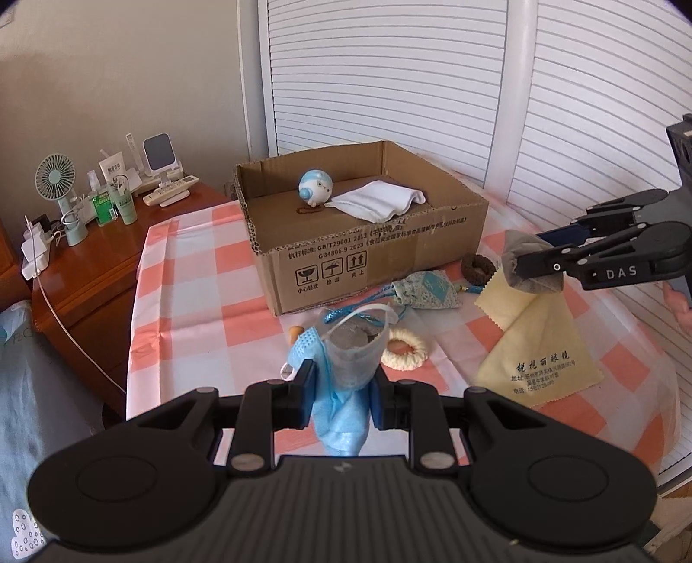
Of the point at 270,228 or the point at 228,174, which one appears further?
the point at 228,174

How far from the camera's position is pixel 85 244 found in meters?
0.518

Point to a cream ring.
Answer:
(409, 349)

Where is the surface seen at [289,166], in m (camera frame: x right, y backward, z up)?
(-0.078, -0.452, 0.182)

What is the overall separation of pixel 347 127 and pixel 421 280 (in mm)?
587

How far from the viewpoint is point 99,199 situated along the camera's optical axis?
1.742ft

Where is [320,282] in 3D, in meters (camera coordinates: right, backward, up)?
(-0.019, -0.292, 0.007)

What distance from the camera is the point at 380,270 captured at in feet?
1.030

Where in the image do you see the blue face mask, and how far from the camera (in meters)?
(329, 375), 0.121 meters

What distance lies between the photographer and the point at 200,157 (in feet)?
2.873

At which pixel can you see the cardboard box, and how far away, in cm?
(366,260), 29.7 cm

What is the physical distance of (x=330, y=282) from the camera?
0.973 ft

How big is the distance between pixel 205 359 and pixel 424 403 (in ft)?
0.772

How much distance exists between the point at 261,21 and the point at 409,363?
1.002 meters

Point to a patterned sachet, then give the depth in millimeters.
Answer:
(425, 290), 298 millimeters

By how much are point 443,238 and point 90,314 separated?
0.583 metres

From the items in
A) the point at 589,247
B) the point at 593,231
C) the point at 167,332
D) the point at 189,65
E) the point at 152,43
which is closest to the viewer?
the point at 589,247

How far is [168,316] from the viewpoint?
300mm

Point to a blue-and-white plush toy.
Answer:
[314,186]

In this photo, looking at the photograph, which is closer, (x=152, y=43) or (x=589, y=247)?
(x=589, y=247)

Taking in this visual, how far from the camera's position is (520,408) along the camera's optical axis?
0.248 ft

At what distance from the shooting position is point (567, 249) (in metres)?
0.181

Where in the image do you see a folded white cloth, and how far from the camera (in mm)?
(380, 199), 425 mm
